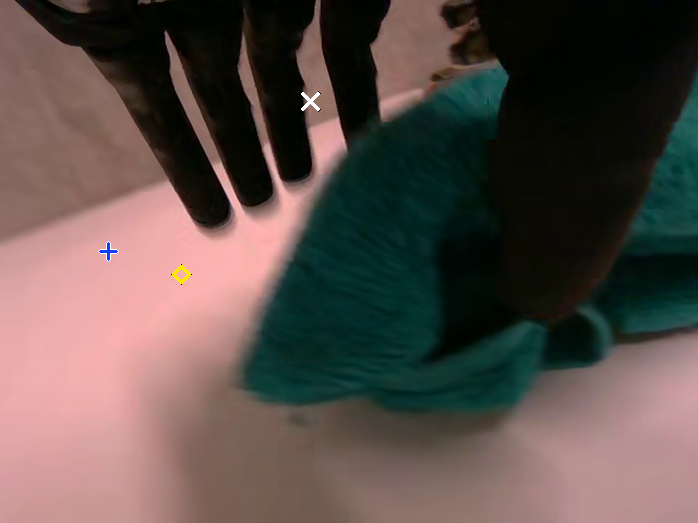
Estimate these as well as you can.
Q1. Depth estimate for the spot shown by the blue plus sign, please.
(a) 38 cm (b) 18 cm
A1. a

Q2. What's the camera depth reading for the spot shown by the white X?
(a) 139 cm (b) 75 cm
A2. b

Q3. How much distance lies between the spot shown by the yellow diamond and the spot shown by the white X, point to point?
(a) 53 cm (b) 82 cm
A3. a

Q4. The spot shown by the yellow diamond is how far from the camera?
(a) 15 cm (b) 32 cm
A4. b

